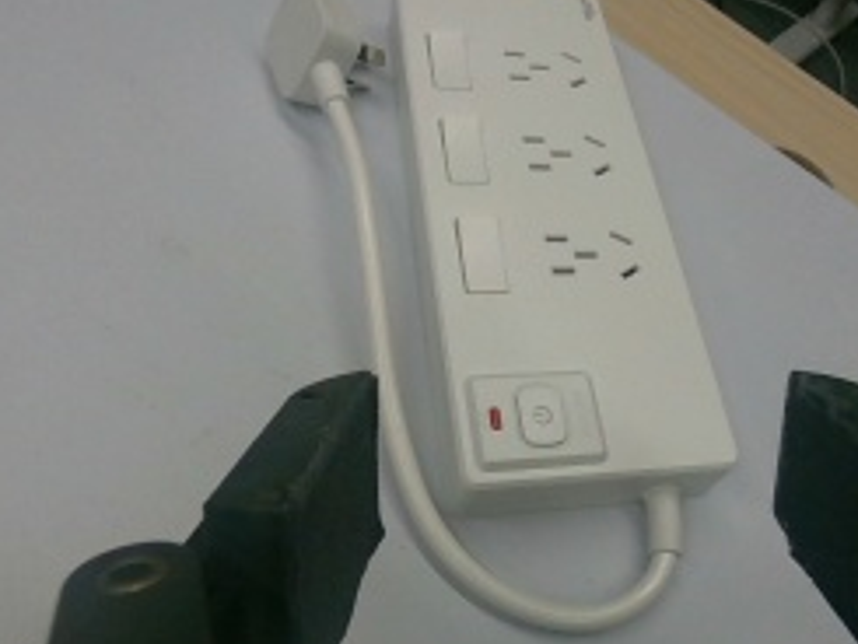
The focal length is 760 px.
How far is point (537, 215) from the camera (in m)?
0.255
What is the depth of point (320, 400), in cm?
9.2
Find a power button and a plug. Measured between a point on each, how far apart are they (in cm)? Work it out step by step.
Power button: at (541, 400), depth ≈ 22.0 cm
Plug: at (313, 40), depth ≈ 26.5 cm
Offset across the image ≈ 14.7 cm
Depth offset = 26.5 − 22.0 = 4.5 cm
Distance = √(offset across the image² + depth offset²) = √(14.7² + 4.5²) = 15.4 cm
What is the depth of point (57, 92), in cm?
26.6
